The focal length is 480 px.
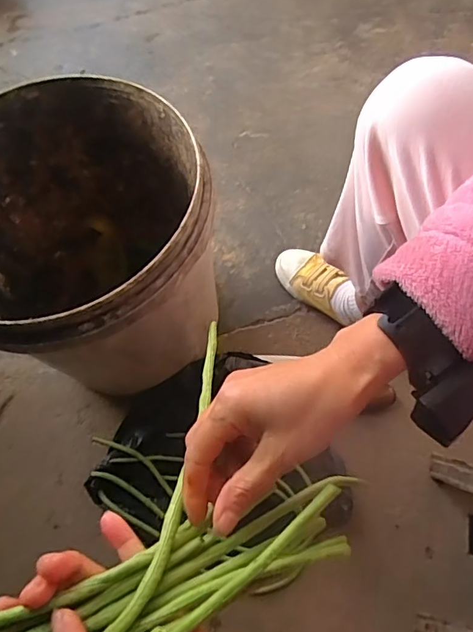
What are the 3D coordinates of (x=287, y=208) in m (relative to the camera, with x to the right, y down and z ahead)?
(0.103, -0.215, 0.918)

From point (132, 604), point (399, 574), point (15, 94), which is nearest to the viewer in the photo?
point (132, 604)

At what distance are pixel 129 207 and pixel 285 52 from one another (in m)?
0.643

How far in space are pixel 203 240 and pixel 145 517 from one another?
1.390 feet

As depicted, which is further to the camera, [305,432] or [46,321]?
[46,321]

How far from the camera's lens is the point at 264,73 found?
110.3cm

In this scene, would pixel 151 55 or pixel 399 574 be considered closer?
pixel 399 574

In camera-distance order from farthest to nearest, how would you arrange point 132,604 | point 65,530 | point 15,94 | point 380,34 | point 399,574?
point 380,34 → point 65,530 → point 399,574 → point 15,94 → point 132,604

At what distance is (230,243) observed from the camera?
894 mm

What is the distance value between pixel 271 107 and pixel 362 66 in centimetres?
28.4

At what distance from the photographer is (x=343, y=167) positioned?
971mm

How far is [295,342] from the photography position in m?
0.810

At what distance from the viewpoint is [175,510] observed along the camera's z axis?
1.004 feet

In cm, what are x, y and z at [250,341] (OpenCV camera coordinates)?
(2.7, 3.7, 81.8)

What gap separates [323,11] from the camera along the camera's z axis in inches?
48.49

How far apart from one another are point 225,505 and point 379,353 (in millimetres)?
127

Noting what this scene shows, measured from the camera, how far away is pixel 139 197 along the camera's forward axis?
77.4 centimetres

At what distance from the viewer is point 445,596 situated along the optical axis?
0.674 m

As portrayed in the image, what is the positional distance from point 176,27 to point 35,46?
44.6 cm

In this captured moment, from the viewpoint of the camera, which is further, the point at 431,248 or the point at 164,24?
the point at 164,24

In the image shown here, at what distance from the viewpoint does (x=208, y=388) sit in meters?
0.390

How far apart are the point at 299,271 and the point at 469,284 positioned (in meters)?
0.534

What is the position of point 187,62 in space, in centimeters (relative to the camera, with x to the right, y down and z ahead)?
(-12.5, -66.0, 119.0)
